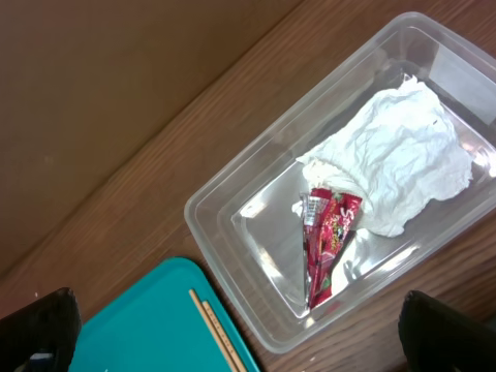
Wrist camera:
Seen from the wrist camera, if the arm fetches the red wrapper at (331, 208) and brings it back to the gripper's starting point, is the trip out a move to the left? no
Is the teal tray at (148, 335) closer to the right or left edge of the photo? left
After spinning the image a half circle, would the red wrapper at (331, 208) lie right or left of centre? left
